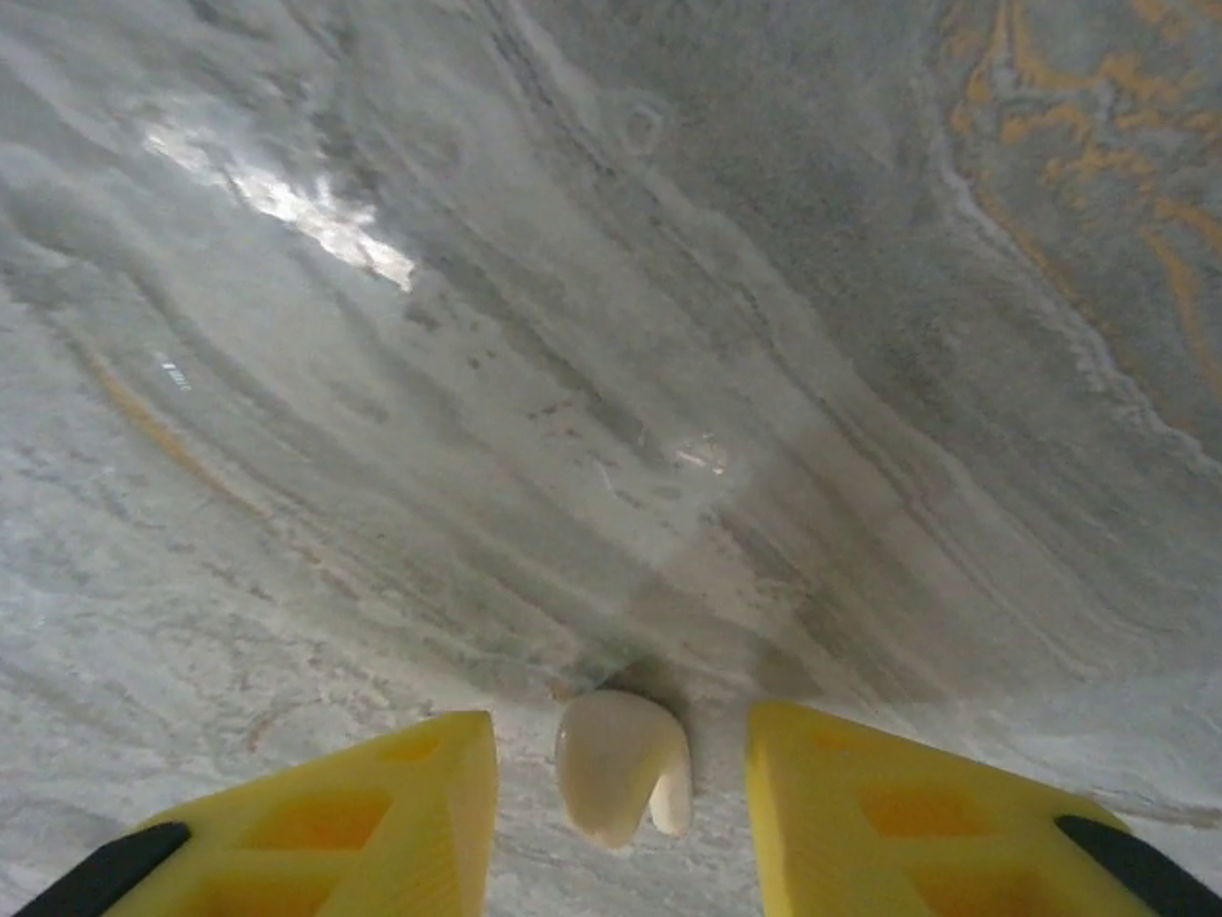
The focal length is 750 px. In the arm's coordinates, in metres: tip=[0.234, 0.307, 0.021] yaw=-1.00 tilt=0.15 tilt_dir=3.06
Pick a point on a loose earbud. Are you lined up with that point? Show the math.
Loose earbud: pixel (615, 770)
Spot straight below the gripper: (622, 741)
Gap right in the picture ~ -0.002 m
Gap up in the picture ~ -0.003 m
Picture right, in the arm's axes = (cos(yaw), sin(yaw)) = (cos(-1.00), sin(-1.00)) = (0.540, -0.841)
Picture up, in the arm's axes = (-sin(yaw), cos(yaw)) = (0.841, 0.540)
Move = gap right * picture right + gap up * picture up = -0.002 * (0.540, -0.841) + (-0.003) * (0.841, 0.540) = (-0.004, 0.000) m
Goal = tip + move = (0.234, 0.307) + (-0.004, 0.000) = (0.230, 0.307) m
Length of the move = sqrt((-0.004)**2 + 0.000**2) = 0.004 m
Lined up (within 0.02 m)? 0.004 < 0.02, so yes
